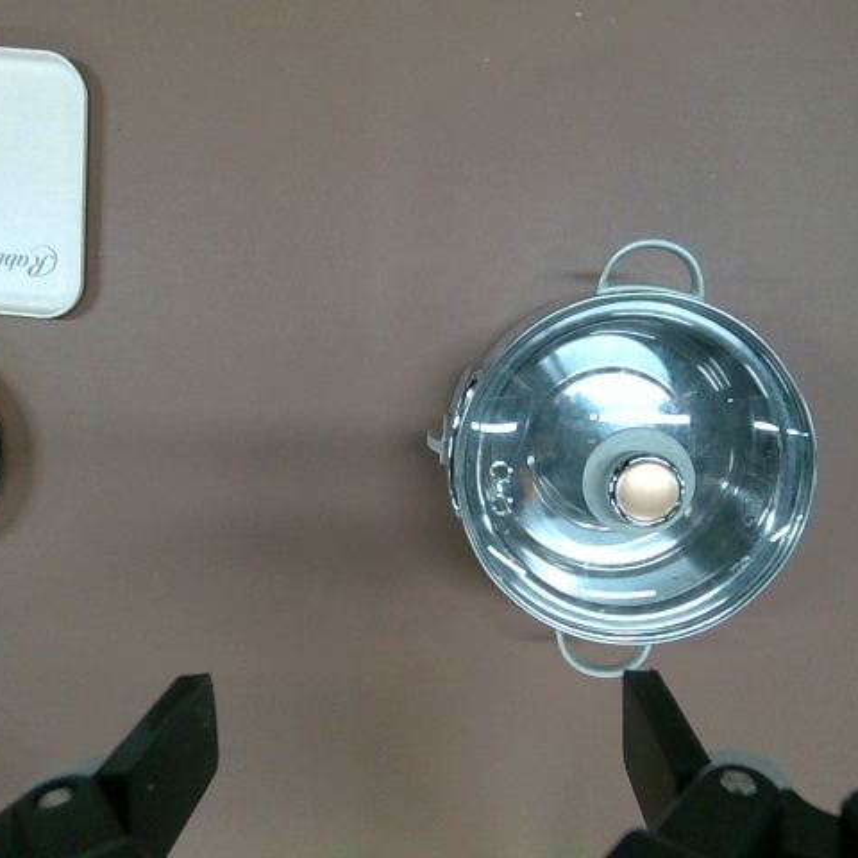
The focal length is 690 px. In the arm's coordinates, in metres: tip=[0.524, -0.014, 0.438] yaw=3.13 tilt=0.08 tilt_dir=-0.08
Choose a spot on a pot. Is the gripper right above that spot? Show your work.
Pot: at (626, 447)
Spot straight below the gripper: (482, 466)
Gap right in the picture ≈ 0.091 m
Gap up in the picture ≈ 0.019 m
Picture right, in the arm's axes = (cos(yaw), sin(yaw)) = (cos(3.13), sin(3.13)) = (-1.000, 0.012)
Picture up, in the arm's axes = (-sin(yaw), cos(yaw)) = (-0.012, -1.000)
Move = gap right × picture right + gap up × picture up = 0.091 × (-1.000, 0.012) + 0.019 × (-0.012, -1.000) = (-0.091, -0.018) m
New position = tip + move = (0.524, -0.014) + (-0.091, -0.018) = (0.433, -0.032) m
Length of the move = √((-0.091)² + (-0.018)²) = 0.093 m
Lined up (within 0.02 m)? 0.093 ≥ 0.02, so no
